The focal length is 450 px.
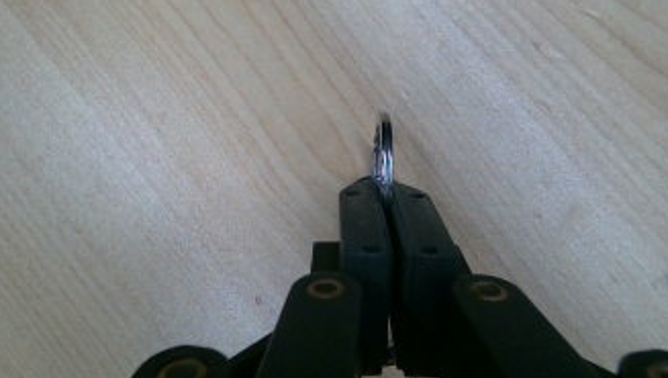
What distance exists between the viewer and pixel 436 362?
79 millimetres

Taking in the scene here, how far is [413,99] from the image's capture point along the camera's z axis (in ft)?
0.393

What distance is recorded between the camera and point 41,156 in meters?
0.122

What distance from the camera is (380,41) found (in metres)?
0.121

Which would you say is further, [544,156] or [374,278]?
[544,156]

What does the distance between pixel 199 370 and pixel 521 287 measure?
89 mm

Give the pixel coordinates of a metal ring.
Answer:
[383, 148]

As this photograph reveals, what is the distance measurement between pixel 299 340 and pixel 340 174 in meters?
0.064

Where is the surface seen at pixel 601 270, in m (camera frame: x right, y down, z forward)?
(0.071, 0.022, 0.115)

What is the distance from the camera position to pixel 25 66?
0.124 m

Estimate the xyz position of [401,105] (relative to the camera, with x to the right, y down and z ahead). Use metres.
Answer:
(0.018, -0.022, 0.120)

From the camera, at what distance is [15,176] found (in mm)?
122

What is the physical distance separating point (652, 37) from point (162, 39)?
13.3 cm

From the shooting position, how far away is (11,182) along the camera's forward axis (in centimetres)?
12.2

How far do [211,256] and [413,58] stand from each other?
0.250 ft

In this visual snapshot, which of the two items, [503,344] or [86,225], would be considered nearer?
[503,344]

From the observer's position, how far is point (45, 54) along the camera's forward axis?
124mm
